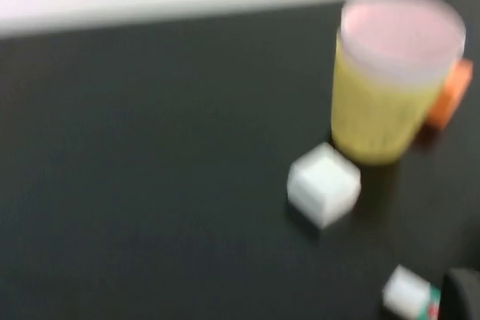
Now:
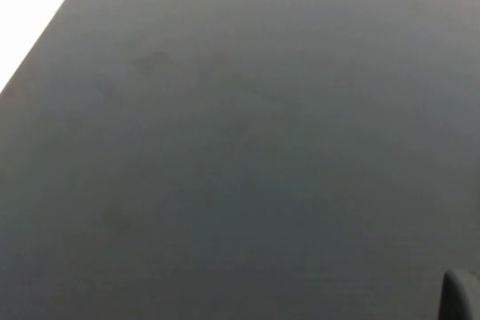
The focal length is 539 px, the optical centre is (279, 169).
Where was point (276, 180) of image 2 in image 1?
out of view
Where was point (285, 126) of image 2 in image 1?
out of view
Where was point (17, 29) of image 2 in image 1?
out of view
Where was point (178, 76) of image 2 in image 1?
out of view
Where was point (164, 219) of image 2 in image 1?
out of view
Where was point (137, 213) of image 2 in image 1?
out of view
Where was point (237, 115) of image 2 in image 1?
out of view
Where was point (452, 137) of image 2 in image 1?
[237, 307]
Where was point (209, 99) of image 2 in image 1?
out of view
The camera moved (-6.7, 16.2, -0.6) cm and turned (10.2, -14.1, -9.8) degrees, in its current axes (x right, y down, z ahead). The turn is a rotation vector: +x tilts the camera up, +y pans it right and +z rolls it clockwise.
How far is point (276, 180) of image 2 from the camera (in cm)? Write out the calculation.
Match in image 1: out of view, so can't triangulate
Depth ≈ 28.7 cm
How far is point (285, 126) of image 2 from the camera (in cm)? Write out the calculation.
Match in image 1: out of view, so can't triangulate
Depth ≈ 32.2 cm
